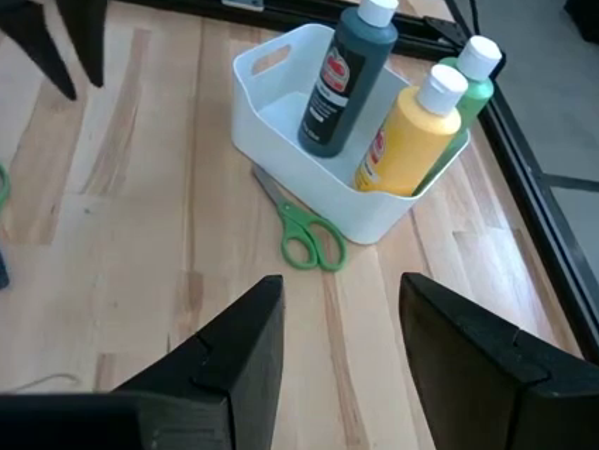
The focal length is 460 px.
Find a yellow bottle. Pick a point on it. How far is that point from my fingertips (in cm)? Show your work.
Where the fingertips would meet: pixel (351, 302), depth ~ 10.9 cm
Yellow bottle: pixel (420, 126), depth ~ 30.8 cm
Ahead = object depth - fingertip depth = 30.8 - 10.9 = 19.9 cm
Right of the fingertips ~ 6.5 cm
Down from the fingertips ~ -8.4 cm
Distance = sqrt(ahead**2 + right**2 + down**2) = sqrt(19.9**2 + 6.5**2 + (-8.4)**2) = 22.6 cm
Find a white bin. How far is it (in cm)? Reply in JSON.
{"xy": [271, 90], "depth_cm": 46.8}
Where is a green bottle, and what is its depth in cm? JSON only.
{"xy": [477, 61], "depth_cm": 34.2}
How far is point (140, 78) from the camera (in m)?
0.460
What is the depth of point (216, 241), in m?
0.376
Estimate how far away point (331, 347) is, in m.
0.352
